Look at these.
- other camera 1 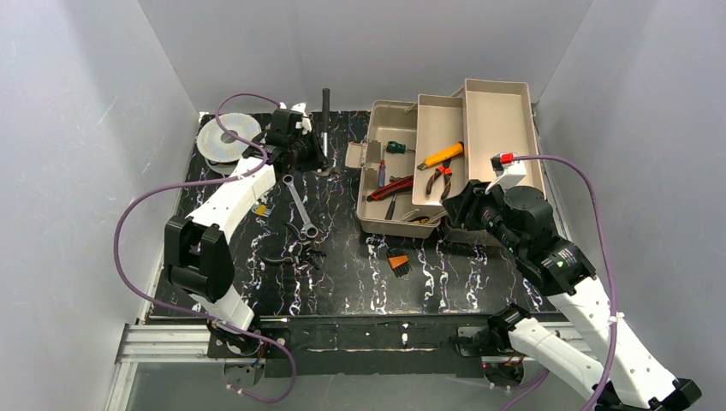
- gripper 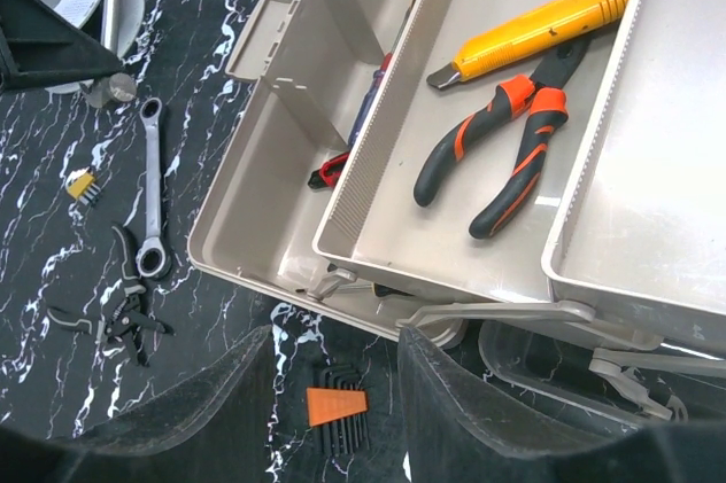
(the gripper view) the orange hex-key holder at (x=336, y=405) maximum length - 7.1 centimetres.
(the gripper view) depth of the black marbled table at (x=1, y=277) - 61.1 centimetres.
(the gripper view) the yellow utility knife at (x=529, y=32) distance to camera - 28.5 centimetres.
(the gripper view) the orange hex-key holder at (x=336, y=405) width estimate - 5.0 centimetres.
